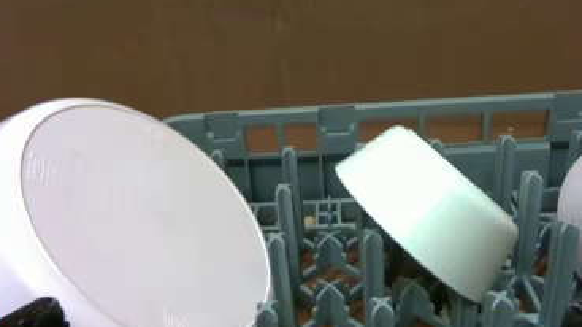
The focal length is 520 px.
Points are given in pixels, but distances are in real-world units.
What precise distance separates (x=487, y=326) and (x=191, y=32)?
0.491 m

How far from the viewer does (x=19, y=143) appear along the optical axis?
24.2 cm

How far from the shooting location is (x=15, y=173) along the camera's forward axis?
22.9 cm

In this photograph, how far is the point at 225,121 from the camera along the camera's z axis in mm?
436

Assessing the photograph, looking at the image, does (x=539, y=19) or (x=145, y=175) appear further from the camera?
(x=539, y=19)

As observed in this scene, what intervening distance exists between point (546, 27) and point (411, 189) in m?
0.367

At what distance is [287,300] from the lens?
0.983 feet

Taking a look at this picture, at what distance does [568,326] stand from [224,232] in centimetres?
23.9

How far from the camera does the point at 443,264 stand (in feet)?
0.866

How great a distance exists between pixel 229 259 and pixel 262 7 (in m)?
0.367

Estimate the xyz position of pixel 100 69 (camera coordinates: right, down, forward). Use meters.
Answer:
(-0.242, -0.121, 0.661)

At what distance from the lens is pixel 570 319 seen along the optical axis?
0.091 meters

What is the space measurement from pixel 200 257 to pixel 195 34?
395 mm

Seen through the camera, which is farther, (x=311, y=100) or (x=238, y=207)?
(x=311, y=100)

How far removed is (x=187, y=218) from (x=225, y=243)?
2.7 cm

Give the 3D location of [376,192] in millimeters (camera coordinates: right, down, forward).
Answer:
(47, 16, 279)

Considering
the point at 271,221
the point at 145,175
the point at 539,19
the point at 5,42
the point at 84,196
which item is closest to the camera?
the point at 84,196

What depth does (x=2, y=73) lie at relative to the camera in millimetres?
695

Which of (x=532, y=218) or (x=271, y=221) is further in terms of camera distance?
(x=271, y=221)

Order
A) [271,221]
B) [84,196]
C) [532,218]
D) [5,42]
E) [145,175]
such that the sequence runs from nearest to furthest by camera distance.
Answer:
[84,196]
[145,175]
[532,218]
[271,221]
[5,42]

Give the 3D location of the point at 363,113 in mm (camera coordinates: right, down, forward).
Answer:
(60, -41, 417)

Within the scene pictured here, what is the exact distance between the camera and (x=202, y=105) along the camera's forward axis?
25.85 inches

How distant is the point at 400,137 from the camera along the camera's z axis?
29.9cm
